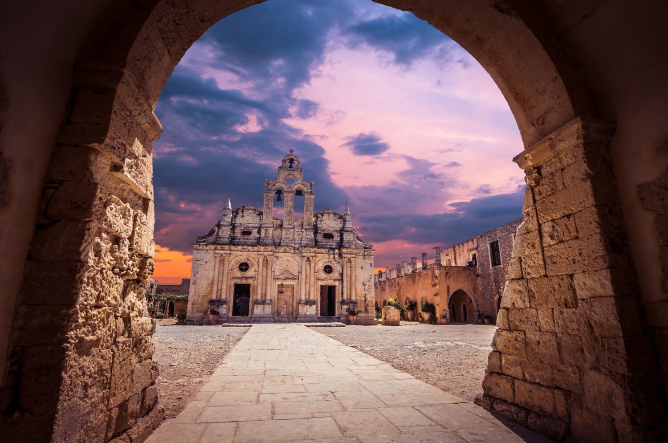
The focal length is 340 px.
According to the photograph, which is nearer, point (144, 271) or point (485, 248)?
point (144, 271)

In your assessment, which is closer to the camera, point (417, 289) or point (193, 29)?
point (193, 29)

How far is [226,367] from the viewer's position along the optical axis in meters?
5.23

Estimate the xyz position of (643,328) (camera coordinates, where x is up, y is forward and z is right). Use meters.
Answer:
(-0.76, 2.40, 2.21)

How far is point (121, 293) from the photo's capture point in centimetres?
249

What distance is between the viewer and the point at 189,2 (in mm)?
2701

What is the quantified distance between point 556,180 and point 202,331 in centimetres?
1577

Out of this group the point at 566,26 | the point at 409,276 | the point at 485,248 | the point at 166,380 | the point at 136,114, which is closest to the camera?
the point at 136,114

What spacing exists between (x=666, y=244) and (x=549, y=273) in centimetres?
80

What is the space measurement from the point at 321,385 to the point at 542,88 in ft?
13.0

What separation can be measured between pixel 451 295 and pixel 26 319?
27.0 m

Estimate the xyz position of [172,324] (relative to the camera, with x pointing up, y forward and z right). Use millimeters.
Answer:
(-7064, 23219, -11110)

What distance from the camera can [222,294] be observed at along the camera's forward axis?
23.8 metres

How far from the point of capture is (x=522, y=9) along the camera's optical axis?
3.04m

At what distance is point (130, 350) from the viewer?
2506 mm

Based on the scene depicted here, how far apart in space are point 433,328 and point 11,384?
18.7 m

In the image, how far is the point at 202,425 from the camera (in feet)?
8.75

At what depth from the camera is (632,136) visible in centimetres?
267

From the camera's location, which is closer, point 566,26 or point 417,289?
point 566,26

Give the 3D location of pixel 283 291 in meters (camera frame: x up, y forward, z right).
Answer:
(-5.16, 24.97, -3.77)

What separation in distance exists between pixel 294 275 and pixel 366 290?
18.3 feet

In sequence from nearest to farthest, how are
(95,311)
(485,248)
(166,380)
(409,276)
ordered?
(95,311) < (166,380) < (485,248) < (409,276)

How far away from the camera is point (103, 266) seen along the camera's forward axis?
2.19m
